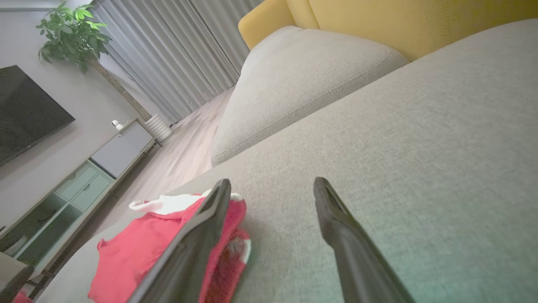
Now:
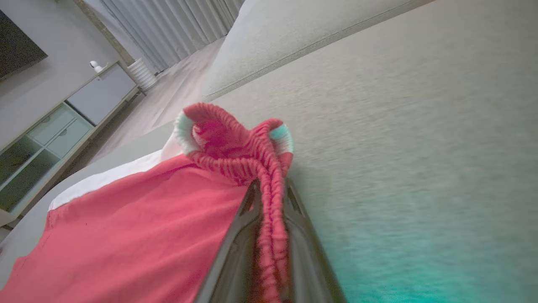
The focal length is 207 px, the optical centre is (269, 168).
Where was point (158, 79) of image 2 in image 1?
[173, 130]
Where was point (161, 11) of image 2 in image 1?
[174, 73]
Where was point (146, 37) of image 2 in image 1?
[161, 95]
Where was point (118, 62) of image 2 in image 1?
[137, 120]
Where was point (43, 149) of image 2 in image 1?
[68, 204]
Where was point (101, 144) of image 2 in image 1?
[121, 195]
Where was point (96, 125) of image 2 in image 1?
[117, 178]
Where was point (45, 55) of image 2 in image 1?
[73, 119]
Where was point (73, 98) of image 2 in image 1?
[96, 155]
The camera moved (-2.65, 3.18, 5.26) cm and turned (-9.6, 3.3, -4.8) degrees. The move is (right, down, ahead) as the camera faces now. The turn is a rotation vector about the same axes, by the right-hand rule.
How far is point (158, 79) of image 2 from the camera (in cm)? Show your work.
In image 1: (173, 130)
Lens distortion: small
Corrected for the turn = (173, 130) rotated by (9.6, -3.3, 4.8) degrees = (158, 82)
Disparity in y = 82 - 79 = 3 px, too small to triangulate
Estimated depth: about 315.7 cm
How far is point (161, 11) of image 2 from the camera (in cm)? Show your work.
In image 1: (174, 73)
Lens distortion: small
Corrected for the turn = (174, 73) rotated by (9.6, -3.3, 4.8) degrees = (159, 14)
Disparity in y = 14 - 11 = 3 px, too small to triangulate
Estimated depth: about 297.1 cm
